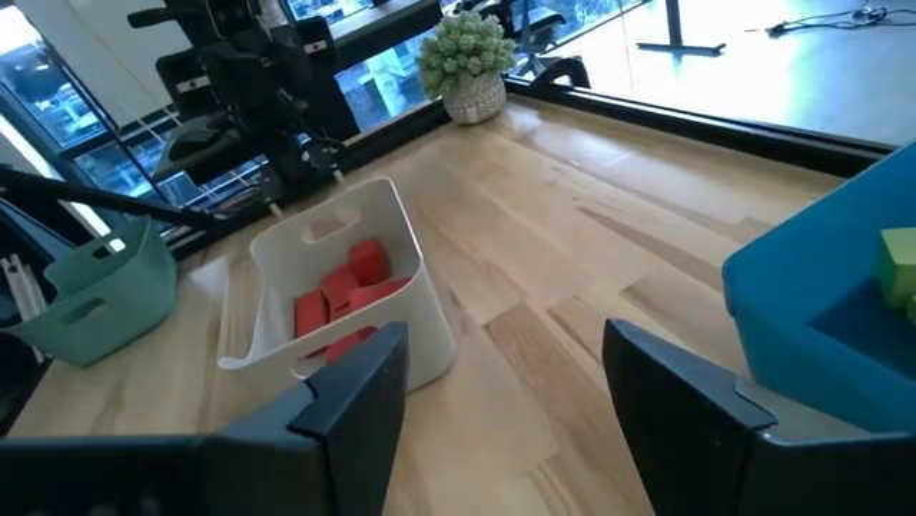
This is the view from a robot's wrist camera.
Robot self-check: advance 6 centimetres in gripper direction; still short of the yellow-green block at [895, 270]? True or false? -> true
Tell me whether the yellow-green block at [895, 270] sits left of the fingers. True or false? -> false
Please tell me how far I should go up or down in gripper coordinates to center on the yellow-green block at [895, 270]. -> 2.8 centimetres down
